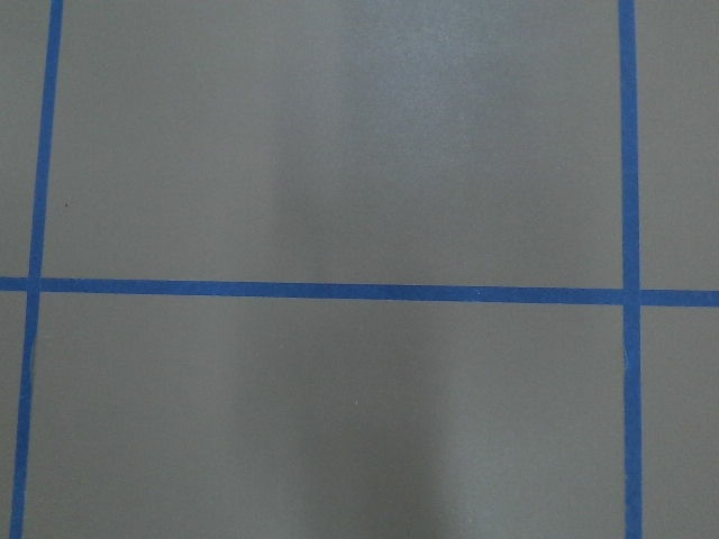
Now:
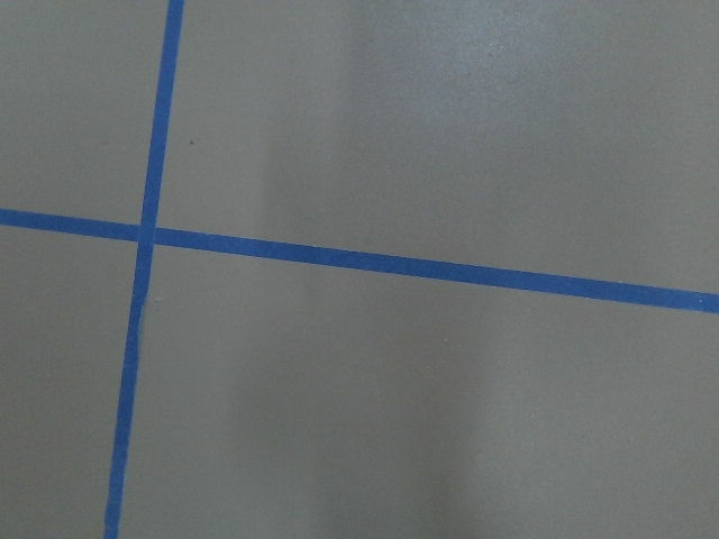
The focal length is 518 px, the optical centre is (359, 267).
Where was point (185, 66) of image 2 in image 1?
[59, 144]
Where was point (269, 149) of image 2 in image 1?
[128, 205]
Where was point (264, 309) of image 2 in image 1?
[132, 337]
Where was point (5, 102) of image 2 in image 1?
out of view
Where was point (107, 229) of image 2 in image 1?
[1, 283]
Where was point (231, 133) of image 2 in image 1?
[98, 194]
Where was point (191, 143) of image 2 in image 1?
[66, 205]
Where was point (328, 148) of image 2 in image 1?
[175, 199]
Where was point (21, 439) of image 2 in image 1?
out of view
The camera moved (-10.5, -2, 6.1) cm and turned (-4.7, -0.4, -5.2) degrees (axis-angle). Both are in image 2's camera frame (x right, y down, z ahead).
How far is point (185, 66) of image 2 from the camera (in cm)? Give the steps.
In image 1: (59, 144)
Lens distortion: small
Without the rotation = (59, 144) rotated by (4.7, 0.4, 5.2) degrees = (71, 71)
Disparity in x = 71 − 185 = -114 px
Pixels from centre = 71 − 359 = -288 px
Depth = (focal length × move right − pixels from centre × move ahead) / disparity = (518 × (-10.5) − (-288) × 6.1) / (-114) = (-5439 − (-1756.8)) / (-114) = -3682.2 / (-114) = 32.3 cm
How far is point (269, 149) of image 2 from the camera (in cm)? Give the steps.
In image 1: (128, 205)
Lens distortion: small
Without the rotation = (128, 205) rotated by (4.7, 0.4, 5.2) degrees = (137, 141)
Disparity in x = 137 − 269 = -132 px
Pixels from centre = 137 − 359 = -222 px
Depth = (focal length × move right − pixels from centre × move ahead) / disparity = (518 × (-10.5) − (-222) × 6.1) / (-132) = (-5439 − (-1354.2)) / (-132) = -4084.8 / (-132) = 30.9 cm
